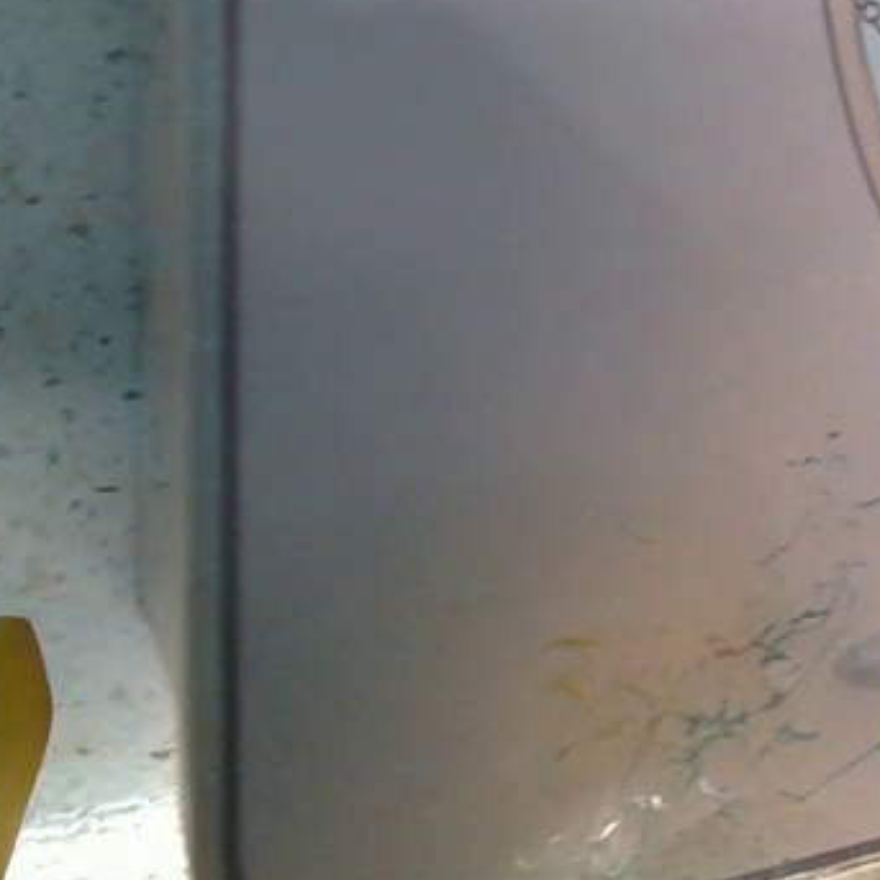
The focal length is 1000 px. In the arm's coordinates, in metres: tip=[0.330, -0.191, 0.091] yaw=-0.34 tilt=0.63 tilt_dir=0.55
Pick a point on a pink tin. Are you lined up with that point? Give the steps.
Pink tin: at (611, 339)
Spot straight below the gripper: (470, 676)
Error right in the image ≈ 0.012 m
Error up in the image ≈ 0.031 m
Image right, in the arm's axes = (cos(yaw), sin(yaw)) = (cos(-0.34), sin(-0.34)) = (0.943, -0.333)
Image up, in the arm's axes = (-sin(yaw), cos(yaw)) = (0.333, 0.943)
Move = error right × image right + error up × image up = 0.012 × (0.943, -0.333) + 0.031 × (0.333, 0.943) = (0.022, 0.025) m
Goal = tip + move = (0.330, -0.191) + (0.022, 0.025) = (0.352, -0.166) m
Distance to move = √(0.022² + 0.025²) = 0.033 m
Lined up (within 0.02 m)? 0.033 ≥ 0.02, so no
